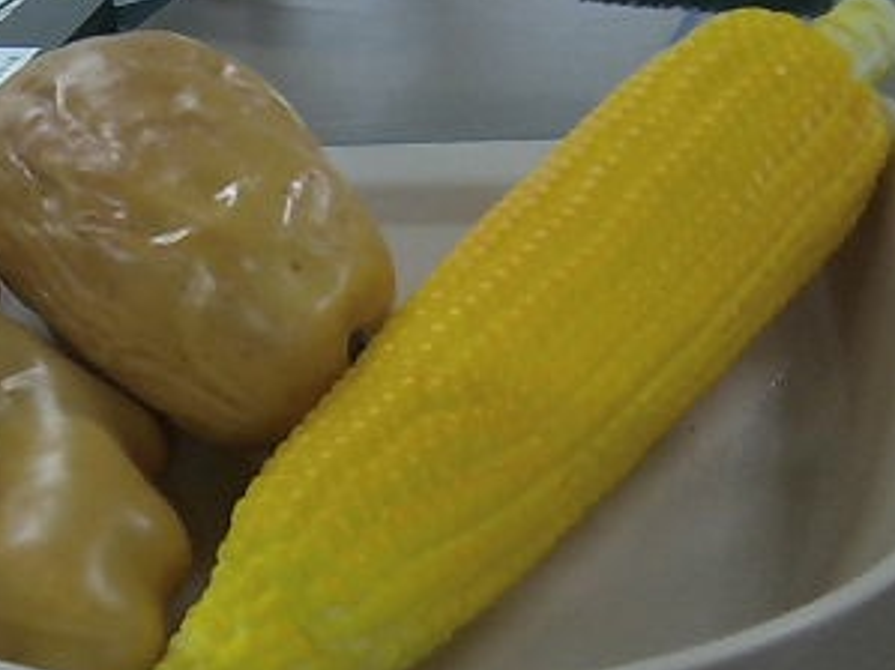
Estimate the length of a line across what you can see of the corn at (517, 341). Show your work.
Physical span ≈ 4.4 cm
Endpoints: (440, 268), (640, 457)
Span in the image = √((640 − 440)² + (457 − 268)²) = 275 px
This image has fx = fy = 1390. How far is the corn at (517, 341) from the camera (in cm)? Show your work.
Distance = focal length × physical span / span in the image = 1390 × 4.4 / 275 = 22.2 cm
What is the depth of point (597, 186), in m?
0.22
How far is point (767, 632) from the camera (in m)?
0.16
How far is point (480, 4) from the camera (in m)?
1.05
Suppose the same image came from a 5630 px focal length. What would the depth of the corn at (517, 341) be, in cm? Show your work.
Distance = focal length × physical span / span in the image = 5630 × 4.4 / 275 = 90.1 cm
